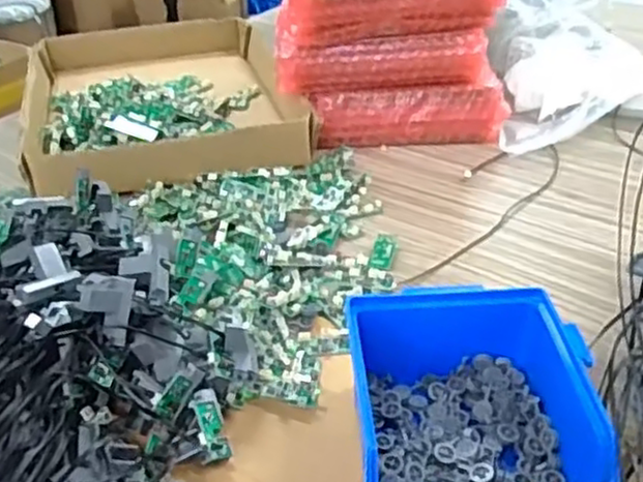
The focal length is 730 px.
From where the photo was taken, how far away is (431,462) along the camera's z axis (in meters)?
0.39

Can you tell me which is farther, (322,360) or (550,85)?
(550,85)

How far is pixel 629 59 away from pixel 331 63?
0.31 m

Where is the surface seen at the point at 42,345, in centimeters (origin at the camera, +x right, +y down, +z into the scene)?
(-15.9, 6.0, 40.7)

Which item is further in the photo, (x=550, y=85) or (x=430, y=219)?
(x=550, y=85)

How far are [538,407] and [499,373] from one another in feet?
0.11

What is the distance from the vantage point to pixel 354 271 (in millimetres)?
562

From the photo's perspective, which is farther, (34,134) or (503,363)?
(34,134)

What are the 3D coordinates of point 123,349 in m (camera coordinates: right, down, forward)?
(-0.121, 0.066, 0.439)

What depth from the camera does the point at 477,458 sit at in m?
0.39

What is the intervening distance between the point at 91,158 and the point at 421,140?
332 mm

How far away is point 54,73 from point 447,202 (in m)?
0.59

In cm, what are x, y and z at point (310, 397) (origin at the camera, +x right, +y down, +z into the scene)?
(-0.7, 9.7, 44.5)

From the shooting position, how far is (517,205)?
0.66 m

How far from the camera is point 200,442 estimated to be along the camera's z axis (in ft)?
1.33

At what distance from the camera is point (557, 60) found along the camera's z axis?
827 millimetres

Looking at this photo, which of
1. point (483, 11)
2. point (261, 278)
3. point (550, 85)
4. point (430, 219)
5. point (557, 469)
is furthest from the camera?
point (550, 85)

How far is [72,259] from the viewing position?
1.534 ft

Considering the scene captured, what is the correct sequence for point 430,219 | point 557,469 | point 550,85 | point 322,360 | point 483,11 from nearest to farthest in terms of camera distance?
1. point 557,469
2. point 322,360
3. point 430,219
4. point 483,11
5. point 550,85

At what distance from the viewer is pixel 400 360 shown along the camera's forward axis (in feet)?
1.48

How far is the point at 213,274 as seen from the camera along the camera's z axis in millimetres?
536

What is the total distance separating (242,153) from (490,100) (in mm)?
253

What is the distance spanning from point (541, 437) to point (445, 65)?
443 millimetres
